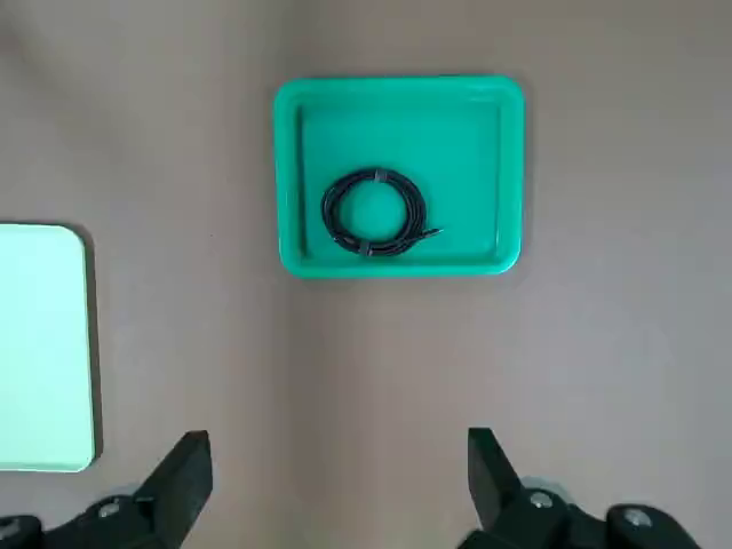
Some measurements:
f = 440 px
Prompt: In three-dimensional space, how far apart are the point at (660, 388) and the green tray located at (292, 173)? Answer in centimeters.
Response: 63.3 cm.

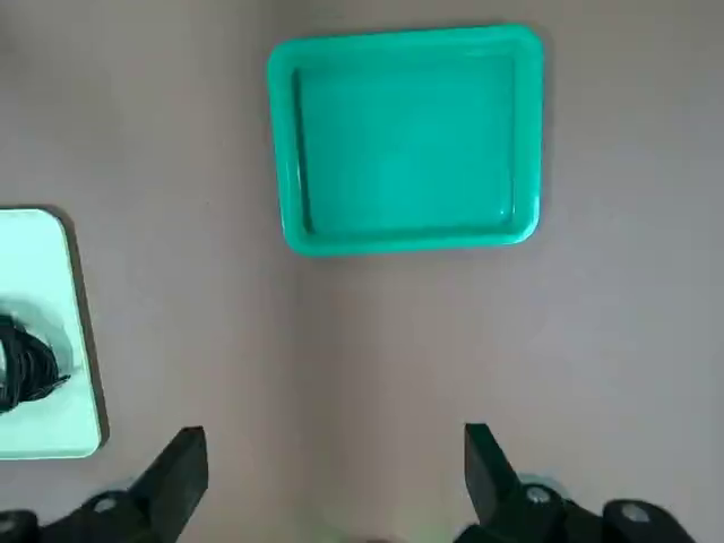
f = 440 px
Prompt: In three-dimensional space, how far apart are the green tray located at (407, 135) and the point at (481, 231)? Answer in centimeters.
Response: 16.0 cm.

